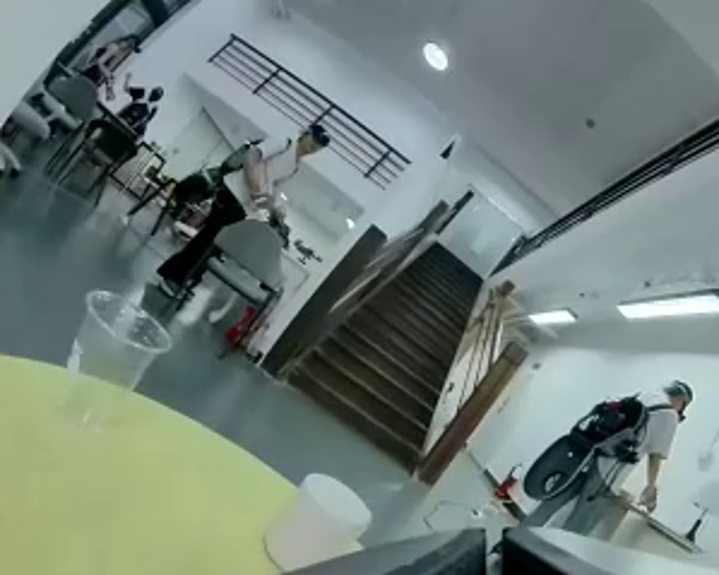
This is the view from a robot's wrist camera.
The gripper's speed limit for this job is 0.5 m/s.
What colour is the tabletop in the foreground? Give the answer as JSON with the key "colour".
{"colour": "yellow-green"}
Who's closer to the camera, the white mug at pixel [321, 513] or the spot at [621, 390]?
the white mug at pixel [321, 513]
How much greater is the camera distance to the spot at [361, 268] than to the spot at [277, 540], in metres?
2.40 m
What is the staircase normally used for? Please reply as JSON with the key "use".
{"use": "walking up and down between floors"}
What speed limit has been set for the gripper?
0.5 m/s
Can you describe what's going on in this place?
This is a tilted view of a bright indoor space with white walls, where a wide staircase leads up from the floor. A few people are around, some near chairs and tables on the left and one wearing a backpack on the right. In the foreground, two cups stand on a rounded table.
